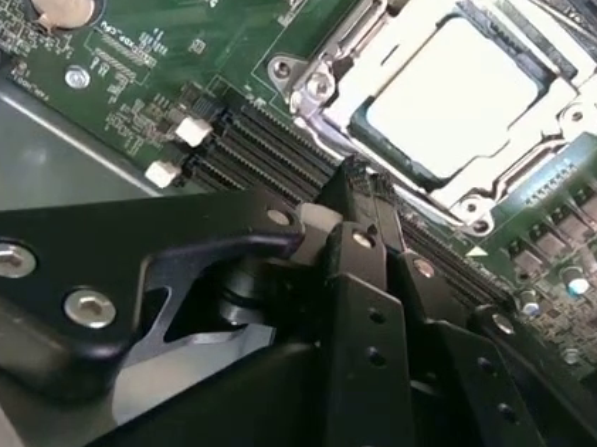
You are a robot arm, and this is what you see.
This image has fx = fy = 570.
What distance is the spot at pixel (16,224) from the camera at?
0.078 meters
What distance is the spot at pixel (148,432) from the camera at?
0.063 meters
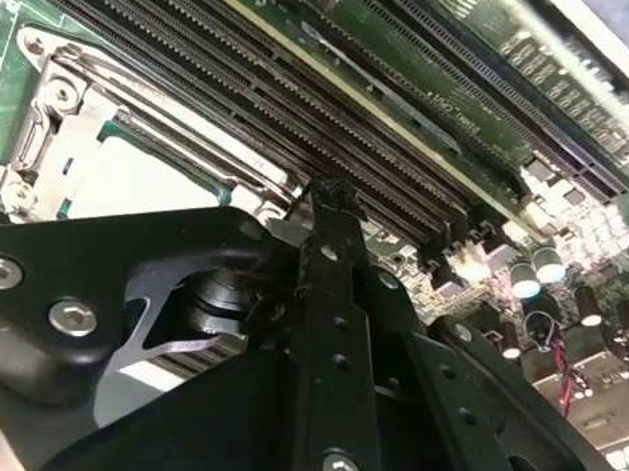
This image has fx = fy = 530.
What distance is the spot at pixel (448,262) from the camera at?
0.159 meters
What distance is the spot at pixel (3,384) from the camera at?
0.066 meters
